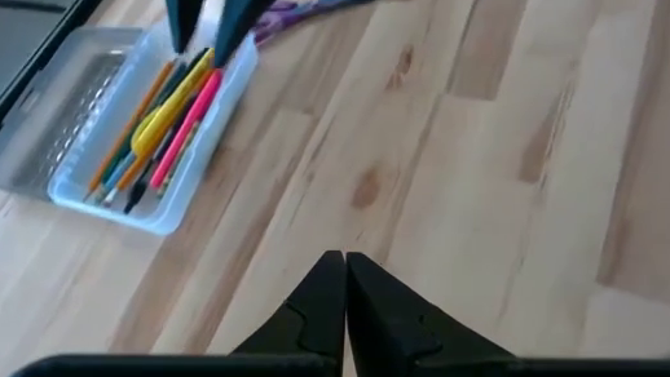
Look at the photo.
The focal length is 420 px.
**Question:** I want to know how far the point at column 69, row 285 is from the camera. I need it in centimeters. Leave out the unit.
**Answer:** 35.5

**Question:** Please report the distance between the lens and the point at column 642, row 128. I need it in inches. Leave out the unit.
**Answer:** 11.6

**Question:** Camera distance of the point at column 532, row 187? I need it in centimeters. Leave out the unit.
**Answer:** 29.3

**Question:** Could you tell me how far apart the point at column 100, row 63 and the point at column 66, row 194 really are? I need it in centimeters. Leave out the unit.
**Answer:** 20.2

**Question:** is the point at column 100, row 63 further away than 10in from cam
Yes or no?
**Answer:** Yes

